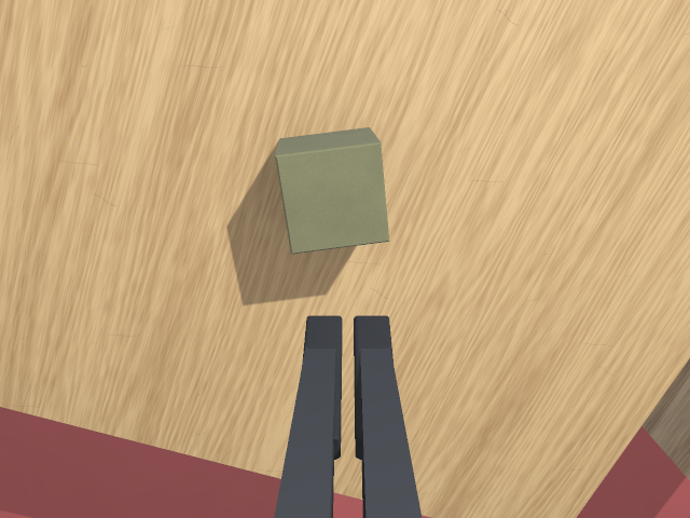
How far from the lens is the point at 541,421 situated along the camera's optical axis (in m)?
0.342

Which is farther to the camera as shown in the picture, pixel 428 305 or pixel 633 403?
pixel 633 403

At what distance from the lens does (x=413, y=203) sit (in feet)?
0.928

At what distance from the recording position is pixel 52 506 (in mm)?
1156

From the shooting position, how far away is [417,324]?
310mm

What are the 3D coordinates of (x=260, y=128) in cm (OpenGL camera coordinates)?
(-4.1, 6.3, -26.3)

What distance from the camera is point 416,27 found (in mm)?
251

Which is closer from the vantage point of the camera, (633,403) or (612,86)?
(612,86)

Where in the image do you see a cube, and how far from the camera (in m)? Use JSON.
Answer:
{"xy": [332, 190], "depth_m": 0.231}

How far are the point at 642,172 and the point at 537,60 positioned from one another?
3.33 inches

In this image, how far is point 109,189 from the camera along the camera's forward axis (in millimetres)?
270

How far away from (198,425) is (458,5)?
270mm

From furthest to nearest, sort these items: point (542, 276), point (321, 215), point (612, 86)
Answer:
point (542, 276) → point (612, 86) → point (321, 215)

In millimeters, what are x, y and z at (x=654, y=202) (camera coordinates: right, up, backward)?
(168, 31, -292)

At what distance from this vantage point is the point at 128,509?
1.173 metres

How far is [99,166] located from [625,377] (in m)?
0.324

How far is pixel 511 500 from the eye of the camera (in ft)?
1.199

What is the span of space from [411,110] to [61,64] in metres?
0.164
